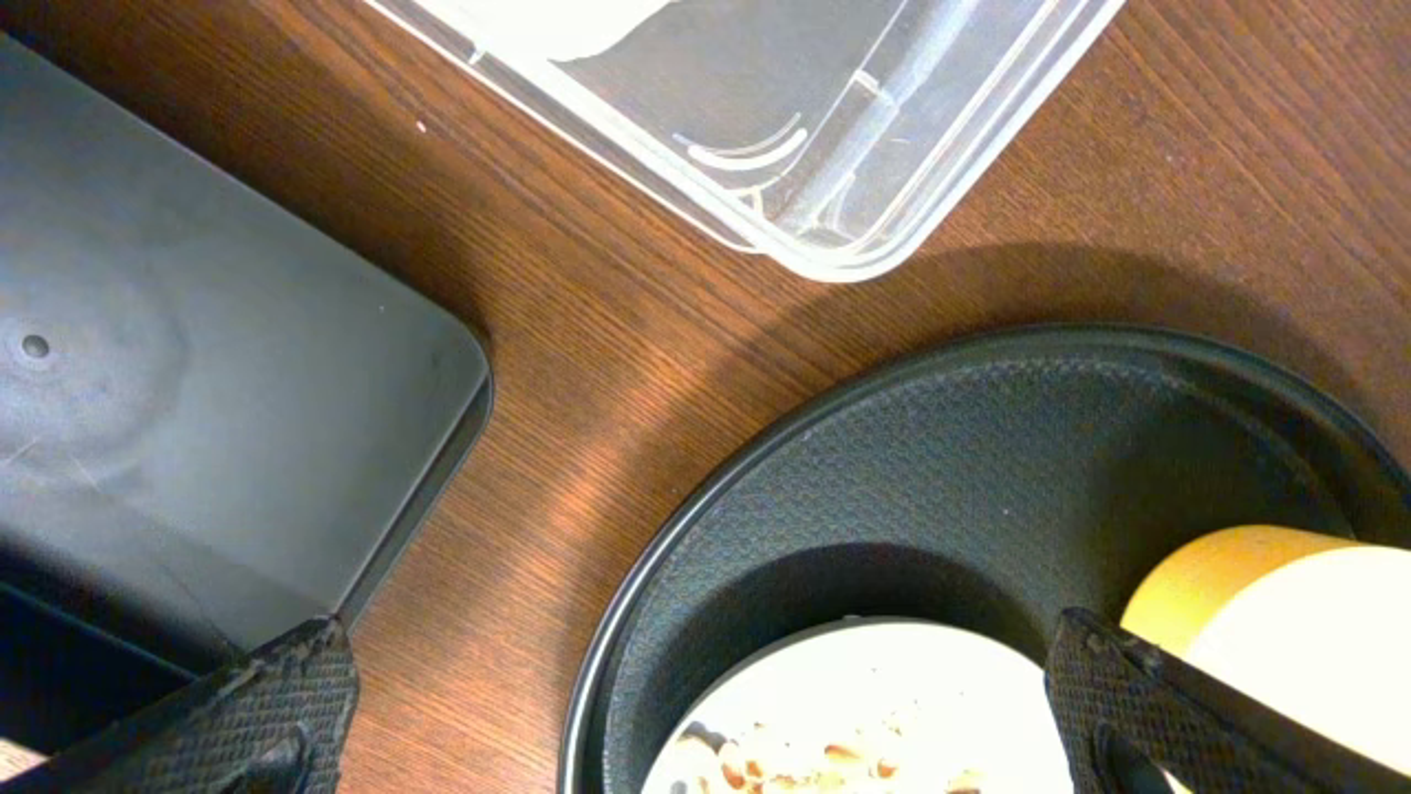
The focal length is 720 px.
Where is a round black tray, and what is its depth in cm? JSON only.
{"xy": [973, 495], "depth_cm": 27.2}
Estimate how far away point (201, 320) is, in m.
0.23
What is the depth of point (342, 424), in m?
0.25
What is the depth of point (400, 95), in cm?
22.7
